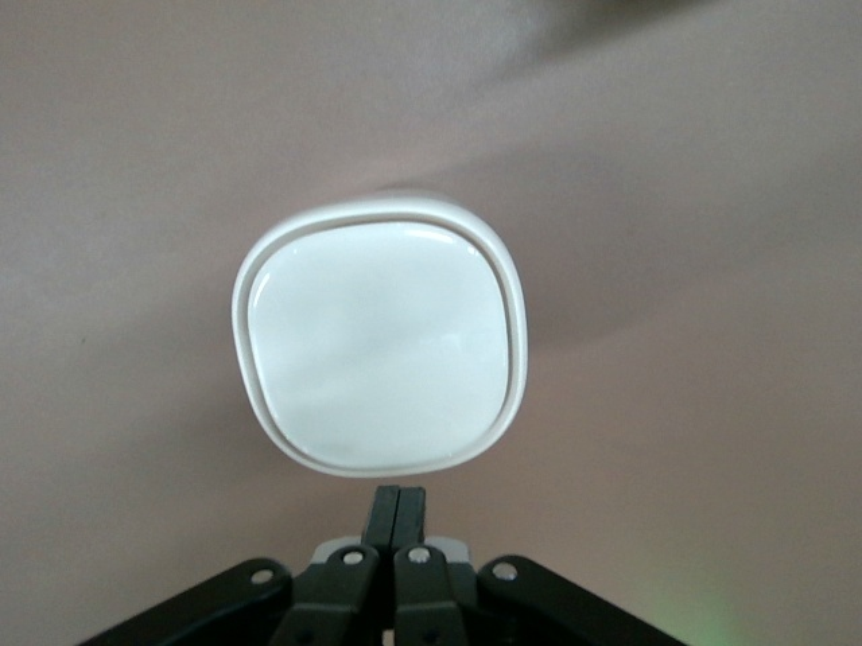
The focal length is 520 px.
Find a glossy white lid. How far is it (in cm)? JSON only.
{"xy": [381, 323], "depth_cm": 23.0}
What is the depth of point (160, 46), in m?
0.301
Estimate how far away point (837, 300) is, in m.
0.357
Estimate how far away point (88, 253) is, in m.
0.340
